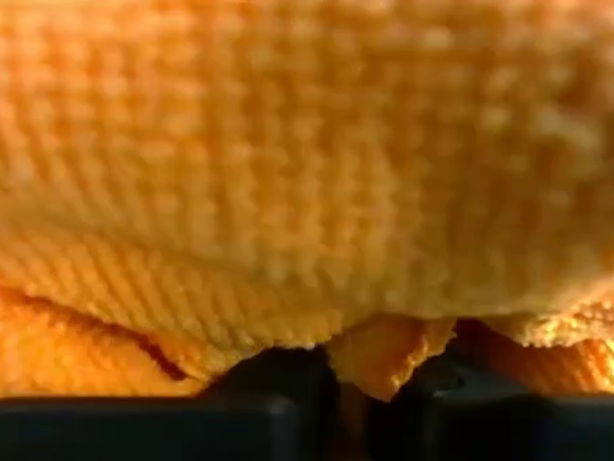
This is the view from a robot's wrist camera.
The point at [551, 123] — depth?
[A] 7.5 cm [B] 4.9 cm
[B]
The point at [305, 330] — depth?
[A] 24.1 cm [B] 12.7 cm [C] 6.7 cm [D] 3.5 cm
[C]
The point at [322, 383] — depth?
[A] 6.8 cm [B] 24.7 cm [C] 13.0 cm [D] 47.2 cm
[A]
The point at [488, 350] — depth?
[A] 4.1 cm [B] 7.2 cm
[B]
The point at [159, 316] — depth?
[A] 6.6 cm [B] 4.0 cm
[A]
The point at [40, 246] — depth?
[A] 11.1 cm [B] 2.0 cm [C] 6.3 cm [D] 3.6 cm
[C]
